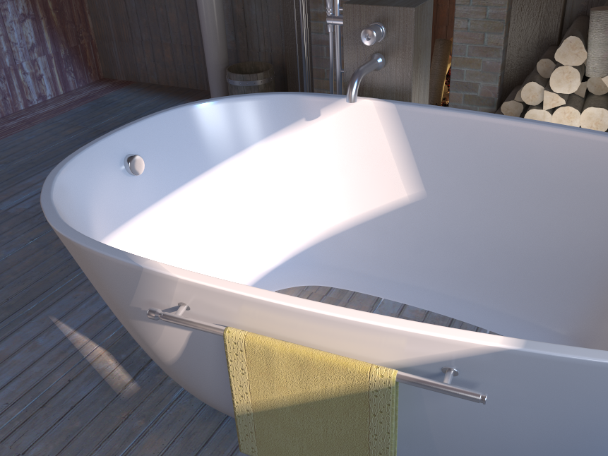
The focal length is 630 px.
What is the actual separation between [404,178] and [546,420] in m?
1.18

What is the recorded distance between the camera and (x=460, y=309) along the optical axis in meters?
2.16

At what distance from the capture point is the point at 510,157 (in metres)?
1.99

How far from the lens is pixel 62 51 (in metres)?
4.58

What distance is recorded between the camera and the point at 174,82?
4652 millimetres

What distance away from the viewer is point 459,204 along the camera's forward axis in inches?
83.8

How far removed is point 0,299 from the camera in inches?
94.6

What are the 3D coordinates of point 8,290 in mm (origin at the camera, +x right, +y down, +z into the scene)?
(-1141, 242, 2454)

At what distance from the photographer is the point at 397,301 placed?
2.25 meters

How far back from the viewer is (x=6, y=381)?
2007 millimetres

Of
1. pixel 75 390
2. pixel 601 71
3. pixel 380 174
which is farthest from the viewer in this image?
pixel 601 71

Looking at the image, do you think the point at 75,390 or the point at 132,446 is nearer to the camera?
the point at 132,446

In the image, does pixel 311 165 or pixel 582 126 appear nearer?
pixel 311 165

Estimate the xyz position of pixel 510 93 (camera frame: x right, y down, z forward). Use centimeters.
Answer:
(110, -71, 330)

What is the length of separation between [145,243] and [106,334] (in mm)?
375

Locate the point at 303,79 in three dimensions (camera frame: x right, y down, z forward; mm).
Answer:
(-3, -872, 3687)

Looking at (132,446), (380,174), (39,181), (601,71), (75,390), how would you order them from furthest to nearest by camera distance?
1. (39,181)
2. (601,71)
3. (380,174)
4. (75,390)
5. (132,446)

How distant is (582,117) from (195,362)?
226 cm

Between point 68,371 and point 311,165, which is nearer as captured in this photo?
point 68,371

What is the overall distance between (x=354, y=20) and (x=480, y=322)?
1.13m

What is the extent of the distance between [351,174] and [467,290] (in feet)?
1.93

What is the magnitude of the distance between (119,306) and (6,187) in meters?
2.07

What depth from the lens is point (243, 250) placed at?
7.77 ft
